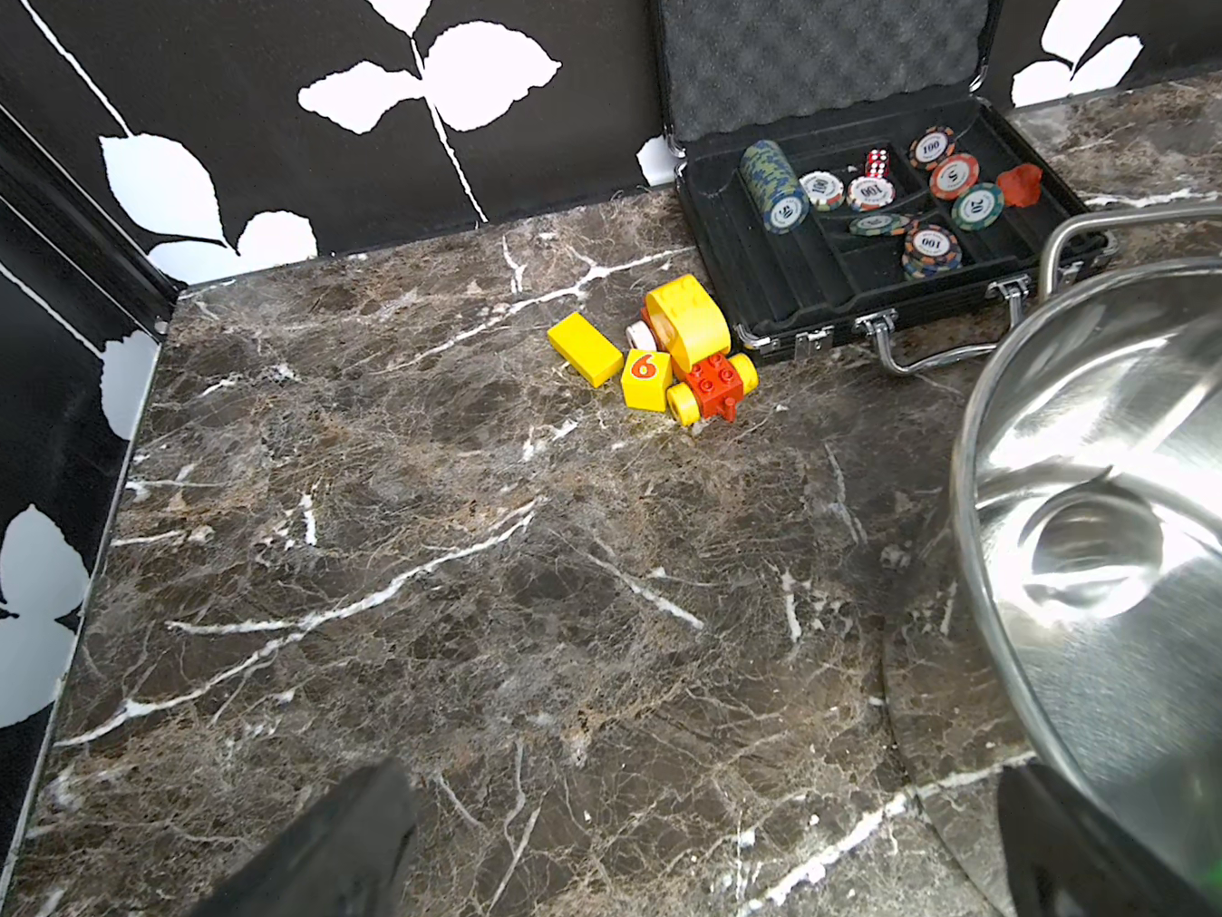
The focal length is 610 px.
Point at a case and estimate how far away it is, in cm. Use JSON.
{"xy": [827, 24], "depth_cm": 49.4}
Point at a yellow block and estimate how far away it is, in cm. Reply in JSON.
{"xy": [573, 337], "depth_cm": 45.9}
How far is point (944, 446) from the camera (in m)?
0.414
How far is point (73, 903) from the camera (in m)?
0.301
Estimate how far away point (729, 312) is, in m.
0.447
